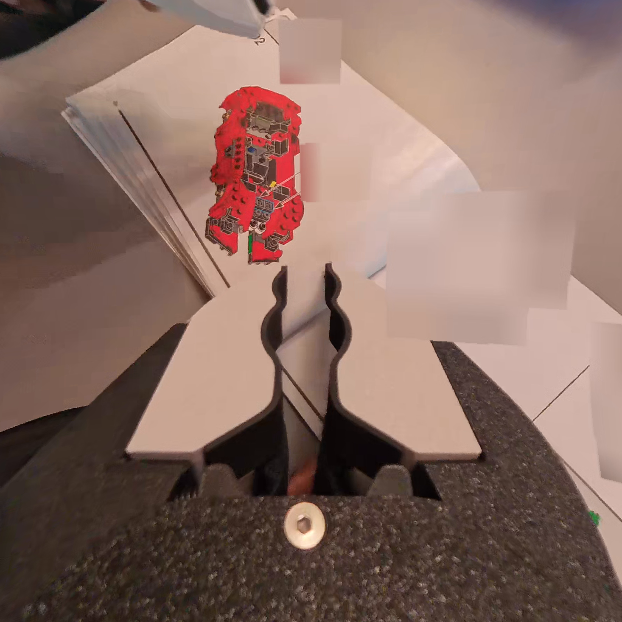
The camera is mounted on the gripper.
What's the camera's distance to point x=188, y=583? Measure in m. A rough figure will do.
The camera sees point x=188, y=583 at a depth of 0.05 m.
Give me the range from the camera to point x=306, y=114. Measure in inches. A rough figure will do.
The distance between the lens and point x=306, y=114 is 7 in.
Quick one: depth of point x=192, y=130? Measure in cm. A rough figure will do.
From the viewpoint of this photo, point x=192, y=130 is 18 cm away.
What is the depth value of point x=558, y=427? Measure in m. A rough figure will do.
From the viewpoint of this photo, point x=558, y=427 is 0.13 m away.
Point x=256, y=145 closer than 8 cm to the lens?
No
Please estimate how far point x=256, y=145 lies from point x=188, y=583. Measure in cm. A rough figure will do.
The real-world distance between point x=256, y=145 and point x=188, y=583 is approximately 18 cm.
